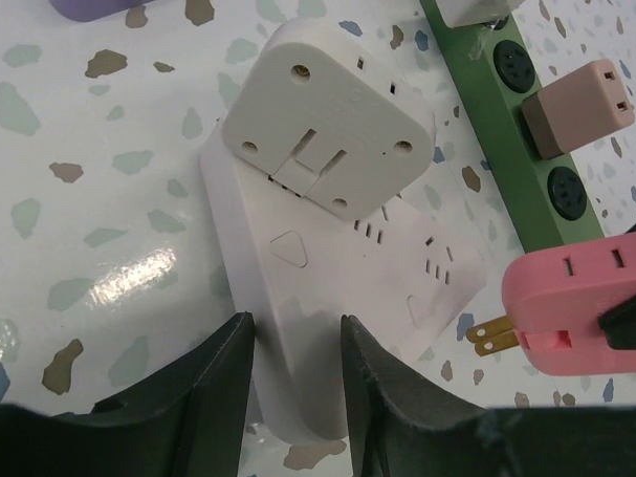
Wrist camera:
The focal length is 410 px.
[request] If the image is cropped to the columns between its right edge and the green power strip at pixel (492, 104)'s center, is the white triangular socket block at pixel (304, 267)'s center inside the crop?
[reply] No
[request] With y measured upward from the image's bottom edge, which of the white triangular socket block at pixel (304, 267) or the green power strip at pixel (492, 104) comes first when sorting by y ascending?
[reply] The white triangular socket block
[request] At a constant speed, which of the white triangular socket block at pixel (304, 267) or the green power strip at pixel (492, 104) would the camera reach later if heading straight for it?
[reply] The green power strip
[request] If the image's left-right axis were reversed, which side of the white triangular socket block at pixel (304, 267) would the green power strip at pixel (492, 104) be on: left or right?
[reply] Left
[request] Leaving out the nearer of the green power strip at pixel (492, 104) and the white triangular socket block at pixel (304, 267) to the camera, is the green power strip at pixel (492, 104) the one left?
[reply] Yes
